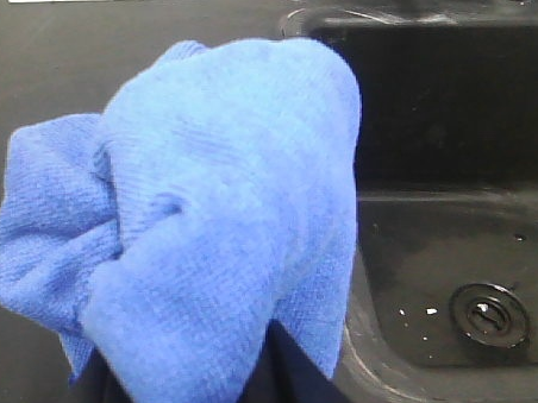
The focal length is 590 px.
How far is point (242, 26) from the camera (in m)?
0.633
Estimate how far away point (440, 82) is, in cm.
68.8
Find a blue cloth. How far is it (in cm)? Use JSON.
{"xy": [174, 220], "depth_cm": 9.9}
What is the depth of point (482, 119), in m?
0.729
